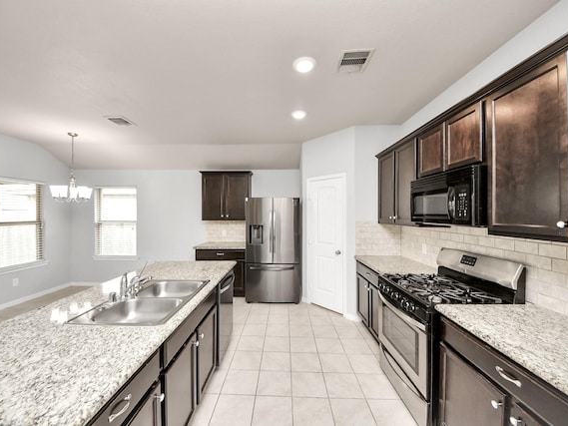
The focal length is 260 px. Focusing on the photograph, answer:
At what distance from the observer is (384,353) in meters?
2.38

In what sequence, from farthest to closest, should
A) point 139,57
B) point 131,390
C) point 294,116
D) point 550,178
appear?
point 294,116 > point 139,57 > point 550,178 > point 131,390

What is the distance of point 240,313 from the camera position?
385 centimetres

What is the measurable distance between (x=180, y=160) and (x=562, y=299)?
524 centimetres

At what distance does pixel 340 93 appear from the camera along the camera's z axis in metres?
2.62

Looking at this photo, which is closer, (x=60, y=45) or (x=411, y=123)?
(x=60, y=45)

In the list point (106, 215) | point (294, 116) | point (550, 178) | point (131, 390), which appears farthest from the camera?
point (106, 215)

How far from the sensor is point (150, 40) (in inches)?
69.3

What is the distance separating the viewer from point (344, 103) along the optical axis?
2859 millimetres

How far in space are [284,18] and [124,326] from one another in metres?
1.98

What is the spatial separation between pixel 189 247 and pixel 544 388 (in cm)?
527

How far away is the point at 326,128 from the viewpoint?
12.1 ft

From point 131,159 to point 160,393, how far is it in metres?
4.77

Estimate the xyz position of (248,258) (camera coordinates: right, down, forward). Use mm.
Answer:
(-616, 774, 4364)

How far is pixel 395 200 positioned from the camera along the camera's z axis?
2.99 m

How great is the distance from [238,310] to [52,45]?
3.61 metres

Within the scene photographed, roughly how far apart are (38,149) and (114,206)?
5.10 feet

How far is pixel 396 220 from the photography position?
296 centimetres

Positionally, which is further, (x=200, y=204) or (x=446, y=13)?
(x=200, y=204)

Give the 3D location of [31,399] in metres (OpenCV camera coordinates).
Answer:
(-0.77, 0.56, 0.76)

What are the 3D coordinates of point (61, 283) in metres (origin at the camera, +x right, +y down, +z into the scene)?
(-4.41, 1.40, 4.99)

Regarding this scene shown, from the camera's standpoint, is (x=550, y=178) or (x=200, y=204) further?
(x=200, y=204)

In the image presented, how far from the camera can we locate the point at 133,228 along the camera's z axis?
17.6ft
